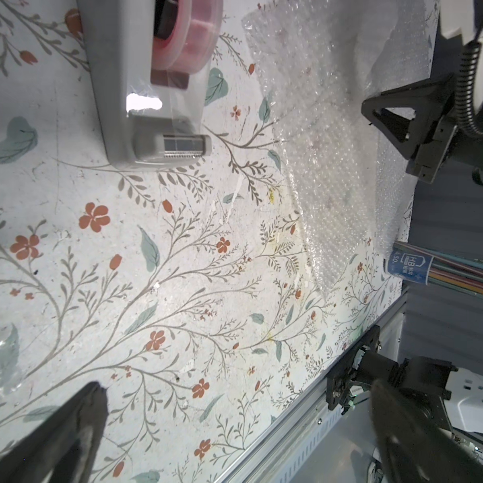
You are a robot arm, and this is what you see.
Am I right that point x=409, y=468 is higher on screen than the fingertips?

no

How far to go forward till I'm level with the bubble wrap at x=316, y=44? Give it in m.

0.266

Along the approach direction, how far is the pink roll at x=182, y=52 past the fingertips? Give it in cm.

8.8

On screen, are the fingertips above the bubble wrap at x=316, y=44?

no

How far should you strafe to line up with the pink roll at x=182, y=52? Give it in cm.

2.4 to the left

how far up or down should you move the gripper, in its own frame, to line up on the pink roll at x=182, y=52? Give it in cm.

10.4 up

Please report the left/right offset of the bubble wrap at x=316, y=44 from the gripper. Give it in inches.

3.3 to the right

